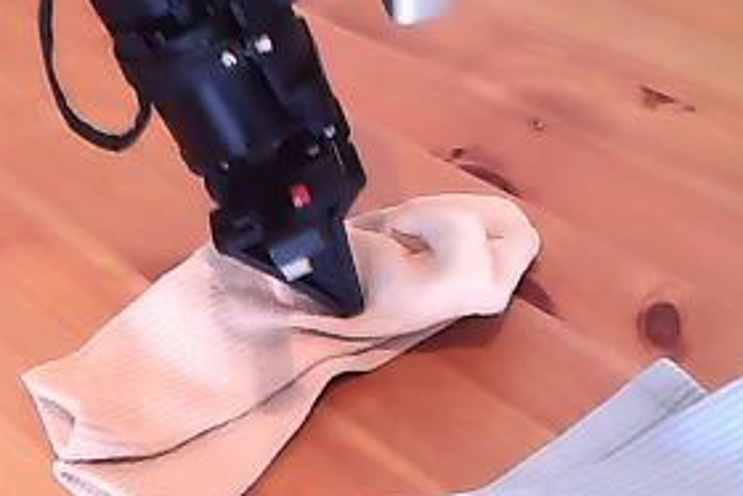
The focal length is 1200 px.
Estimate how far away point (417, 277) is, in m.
0.497
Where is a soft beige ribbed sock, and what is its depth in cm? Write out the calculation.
Pixel: (176, 407)
Edge pixels: (68, 487), (462, 194)
Size in pixels = sqrt((462 - 68)^2 + (487 - 194)^2) = 491 px
Actual size: about 21.2 cm
Distance = focal length * actual size / size in pixels = 1200 * 21.2 / 491 = 51.8 cm
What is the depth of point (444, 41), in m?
0.615
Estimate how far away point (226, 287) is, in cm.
50.3
